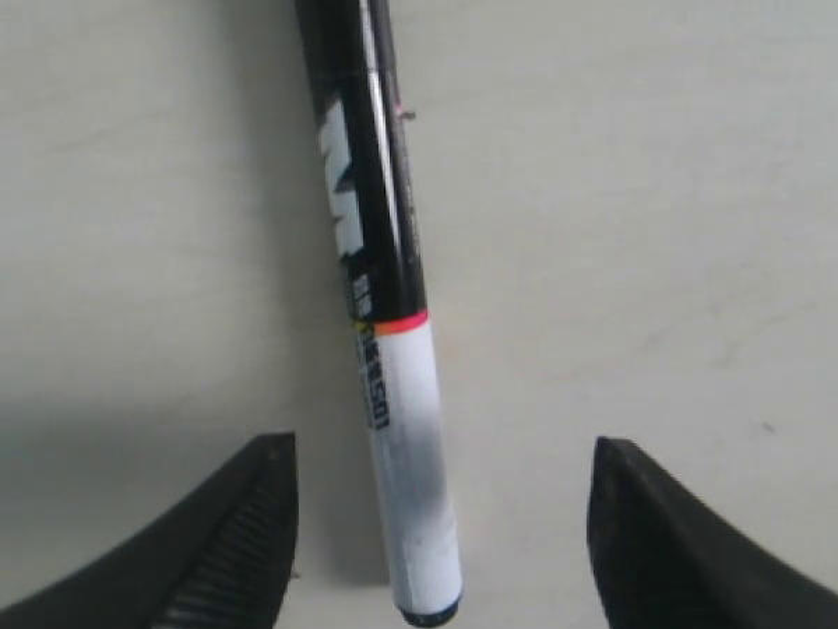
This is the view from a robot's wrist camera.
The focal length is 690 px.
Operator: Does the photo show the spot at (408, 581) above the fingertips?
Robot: No.
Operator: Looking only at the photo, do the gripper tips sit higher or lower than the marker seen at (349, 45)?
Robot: Lower.
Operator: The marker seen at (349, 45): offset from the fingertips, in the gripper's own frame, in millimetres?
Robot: 16 millimetres left / 72 millimetres up / 13 millimetres forward.
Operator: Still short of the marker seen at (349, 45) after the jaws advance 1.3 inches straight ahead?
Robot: no
